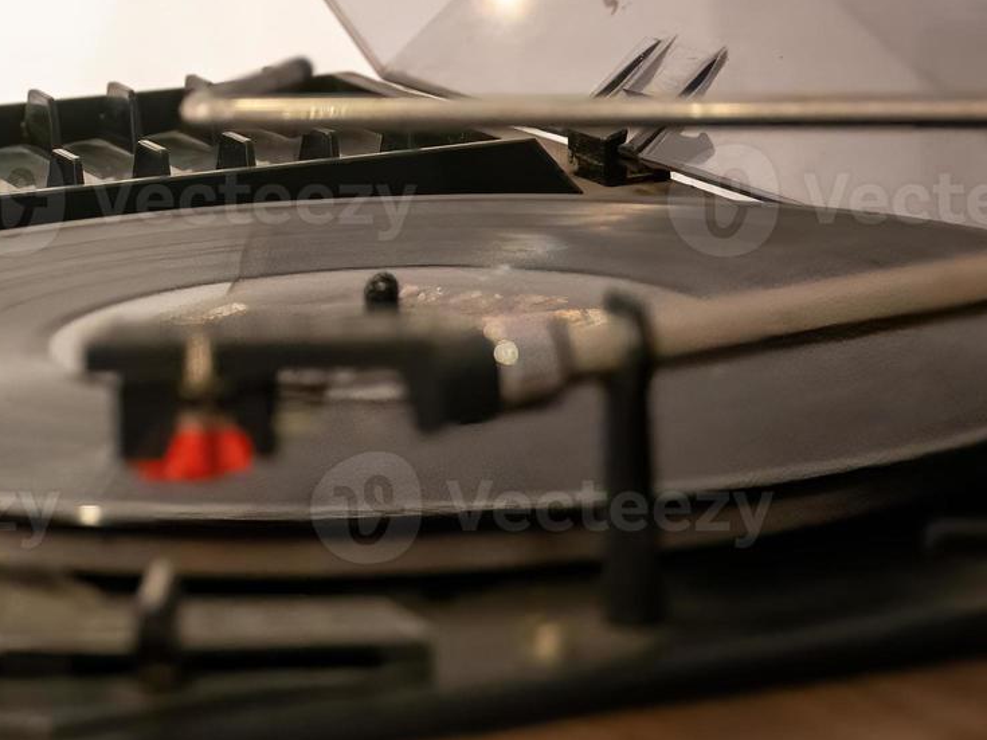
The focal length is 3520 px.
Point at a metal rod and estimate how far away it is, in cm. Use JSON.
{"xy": [638, 114], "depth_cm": 69.8}
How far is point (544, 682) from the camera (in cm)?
58.2
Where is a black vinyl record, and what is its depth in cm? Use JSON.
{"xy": [46, 434], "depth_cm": 66.9}
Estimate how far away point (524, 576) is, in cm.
61.8
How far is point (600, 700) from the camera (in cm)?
58.4
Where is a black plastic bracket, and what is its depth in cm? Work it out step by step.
Location: (294, 345)
Endpoints: (89, 370), (496, 365)
Apparent size = √((496 − 89)² + (370 − 365)²) = 407 px
Actual size ≈ 6.7 cm
Distance from the camera = focal length × actual size / apparent size = 3520 × 6.7 / 407 = 57.9 cm
